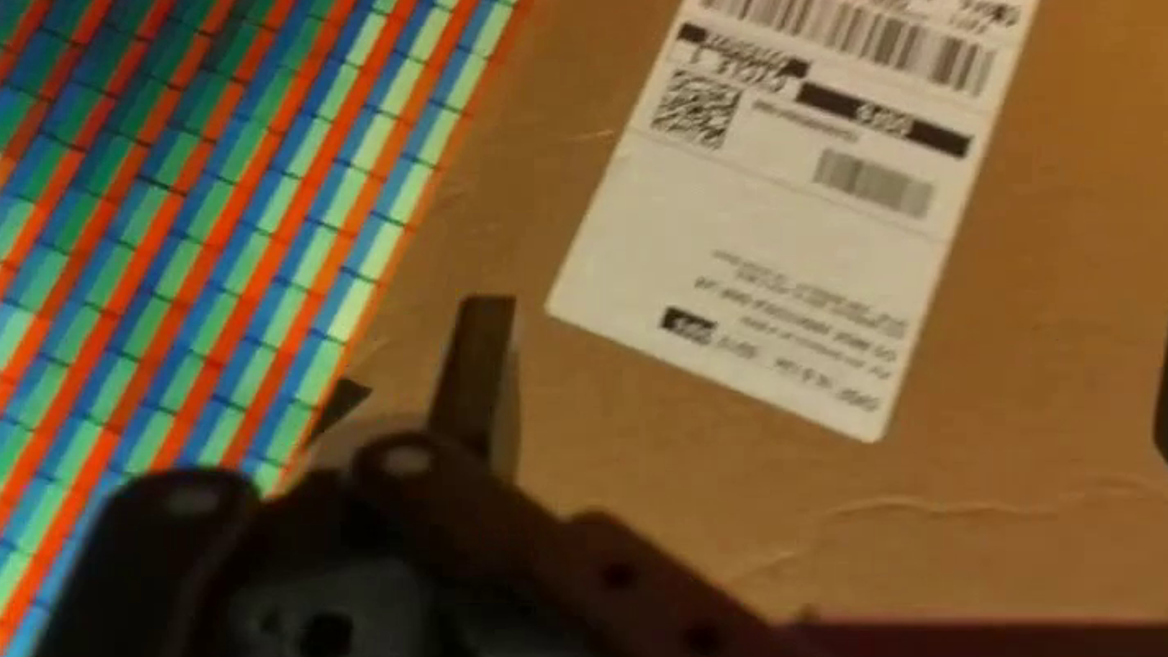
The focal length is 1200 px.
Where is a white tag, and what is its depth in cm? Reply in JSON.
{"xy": [790, 176], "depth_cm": 35.4}
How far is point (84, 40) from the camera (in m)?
0.974
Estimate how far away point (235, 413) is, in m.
0.890
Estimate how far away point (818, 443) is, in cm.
32.5
